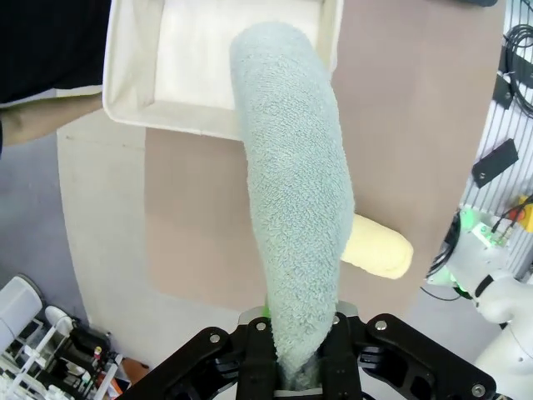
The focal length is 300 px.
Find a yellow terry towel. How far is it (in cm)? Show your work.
Location: (376, 249)
Edges: (368, 271), (387, 227)
Size in pixels = sqrt((387 - 368)^2 + (271 - 227)^2) = 48 px
Actual size ≈ 8.3 cm
Depth = focal length * actual size / size in pixels = 300 * 8.3 / 48 = 51.9 cm
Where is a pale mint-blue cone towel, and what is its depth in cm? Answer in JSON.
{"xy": [296, 242], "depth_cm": 10.7}
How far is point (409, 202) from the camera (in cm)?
50.6
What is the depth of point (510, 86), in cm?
49.2
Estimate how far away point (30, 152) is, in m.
1.528
